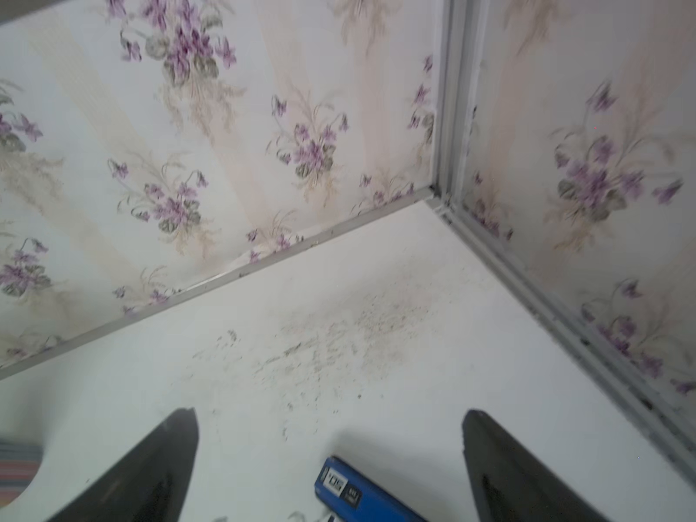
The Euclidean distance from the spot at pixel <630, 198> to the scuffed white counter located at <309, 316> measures 35 cm.
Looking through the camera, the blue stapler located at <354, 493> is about 26 cm away.
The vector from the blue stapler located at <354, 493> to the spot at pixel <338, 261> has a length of 28 cm.
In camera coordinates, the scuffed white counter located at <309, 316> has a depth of 41 cm.
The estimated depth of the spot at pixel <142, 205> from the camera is 38 cm.
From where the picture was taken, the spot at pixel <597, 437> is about 29 cm away.
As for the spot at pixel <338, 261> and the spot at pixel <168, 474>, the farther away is the spot at pixel <338, 261>.
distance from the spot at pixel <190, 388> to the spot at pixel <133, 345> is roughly 14 cm
